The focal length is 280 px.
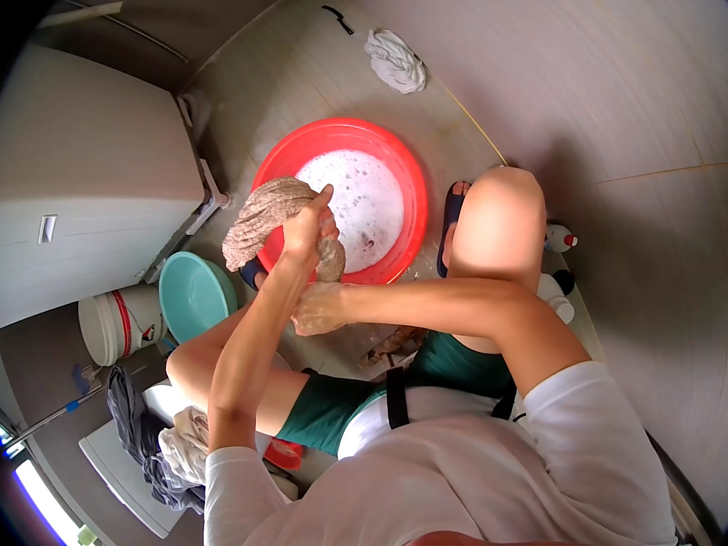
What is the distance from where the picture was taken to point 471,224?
0.283 m

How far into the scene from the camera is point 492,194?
25.5 centimetres

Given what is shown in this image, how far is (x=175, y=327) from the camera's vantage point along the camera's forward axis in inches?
35.98

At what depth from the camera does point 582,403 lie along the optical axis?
13.8 cm

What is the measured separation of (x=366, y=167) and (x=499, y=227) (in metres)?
0.541

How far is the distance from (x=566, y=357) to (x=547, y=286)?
16.23 inches

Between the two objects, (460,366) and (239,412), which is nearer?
(239,412)

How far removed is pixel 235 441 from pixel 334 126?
0.657m

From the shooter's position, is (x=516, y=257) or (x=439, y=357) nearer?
(x=516, y=257)

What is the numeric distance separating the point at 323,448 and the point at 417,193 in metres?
0.590

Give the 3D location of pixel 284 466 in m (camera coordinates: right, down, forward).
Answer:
(-0.340, 0.779, 0.900)

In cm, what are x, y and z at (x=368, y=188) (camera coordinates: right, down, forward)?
(0.9, -22.9, 73.3)

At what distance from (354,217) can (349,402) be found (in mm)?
481

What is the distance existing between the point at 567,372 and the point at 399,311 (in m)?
0.199

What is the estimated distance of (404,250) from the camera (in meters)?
0.650

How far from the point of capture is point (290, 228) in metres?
0.354

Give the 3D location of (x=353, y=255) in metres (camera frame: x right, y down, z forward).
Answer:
(-0.030, -0.048, 0.780)

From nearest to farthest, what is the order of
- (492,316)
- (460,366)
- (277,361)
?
(492,316)
(460,366)
(277,361)

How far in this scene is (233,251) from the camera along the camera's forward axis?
0.386 m

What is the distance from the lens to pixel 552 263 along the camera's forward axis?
0.672 m

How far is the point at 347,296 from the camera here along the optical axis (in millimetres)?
377

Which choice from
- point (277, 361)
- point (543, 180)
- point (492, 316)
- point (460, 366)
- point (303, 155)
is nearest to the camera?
point (492, 316)

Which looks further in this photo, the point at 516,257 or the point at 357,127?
the point at 357,127
